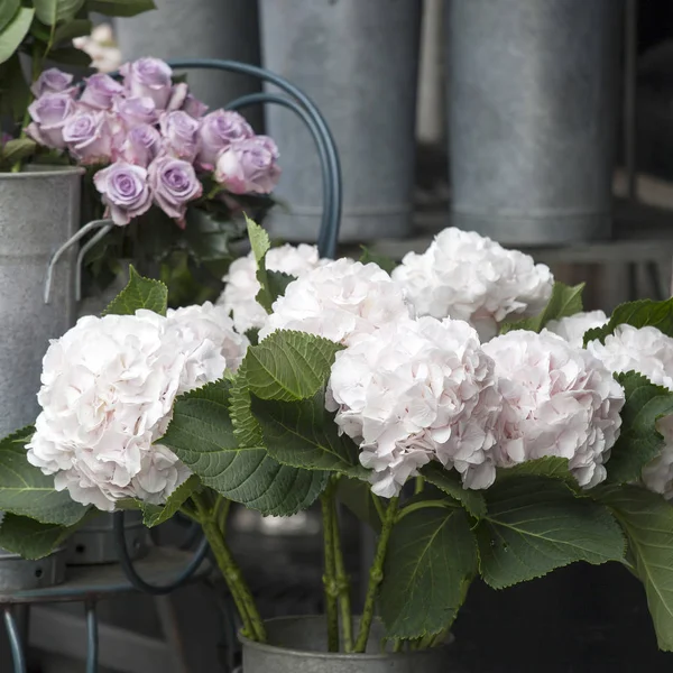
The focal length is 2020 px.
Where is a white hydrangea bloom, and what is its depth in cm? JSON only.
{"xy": [418, 400], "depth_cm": 181.8}
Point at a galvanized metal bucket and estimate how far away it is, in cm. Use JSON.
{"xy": [316, 657], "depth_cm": 196.6}
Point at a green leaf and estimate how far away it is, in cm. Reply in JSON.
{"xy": [236, 459], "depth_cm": 190.4}
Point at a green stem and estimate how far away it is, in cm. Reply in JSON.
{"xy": [331, 568], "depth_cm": 206.2}
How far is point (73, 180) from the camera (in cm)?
244.9
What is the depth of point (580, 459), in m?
1.88
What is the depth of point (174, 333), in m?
1.97
